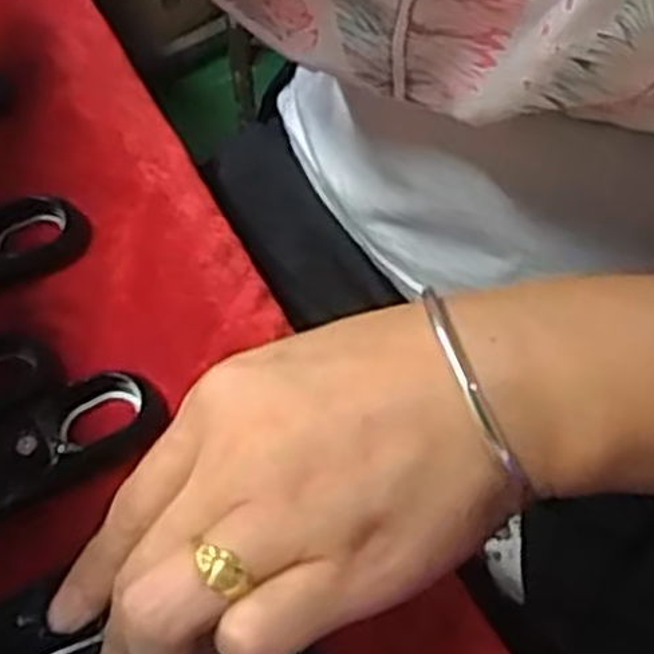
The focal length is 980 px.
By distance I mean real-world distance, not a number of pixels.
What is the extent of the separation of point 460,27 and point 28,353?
17.7 cm

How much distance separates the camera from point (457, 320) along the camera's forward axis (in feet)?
0.80

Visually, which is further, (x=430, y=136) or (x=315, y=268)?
(x=315, y=268)

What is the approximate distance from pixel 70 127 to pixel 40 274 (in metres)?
0.07

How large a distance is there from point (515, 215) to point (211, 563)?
0.17 m

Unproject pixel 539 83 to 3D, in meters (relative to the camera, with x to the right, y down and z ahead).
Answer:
(0.050, -0.058, 0.237)

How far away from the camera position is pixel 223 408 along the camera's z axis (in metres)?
0.24

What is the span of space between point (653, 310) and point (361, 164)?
17.5cm

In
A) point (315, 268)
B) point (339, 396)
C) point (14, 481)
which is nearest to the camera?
point (339, 396)

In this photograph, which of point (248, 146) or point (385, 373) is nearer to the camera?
point (385, 373)

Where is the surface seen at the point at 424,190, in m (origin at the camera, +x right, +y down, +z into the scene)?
(0.034, -0.049, 0.350)

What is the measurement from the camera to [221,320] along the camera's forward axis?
33.5 centimetres

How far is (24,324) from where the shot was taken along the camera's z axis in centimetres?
33.5

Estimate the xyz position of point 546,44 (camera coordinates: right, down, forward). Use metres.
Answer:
(0.050, -0.065, 0.227)

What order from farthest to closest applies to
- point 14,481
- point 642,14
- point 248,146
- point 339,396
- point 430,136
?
point 248,146 > point 430,136 > point 14,481 > point 339,396 > point 642,14

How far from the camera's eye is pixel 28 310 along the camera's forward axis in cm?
33.9

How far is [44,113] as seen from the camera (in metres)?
0.39

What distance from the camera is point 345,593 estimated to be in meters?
0.22

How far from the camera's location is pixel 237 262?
14.22 inches

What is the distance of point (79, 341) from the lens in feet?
1.08

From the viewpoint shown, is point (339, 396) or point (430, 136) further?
point (430, 136)

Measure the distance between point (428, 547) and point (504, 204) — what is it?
141mm
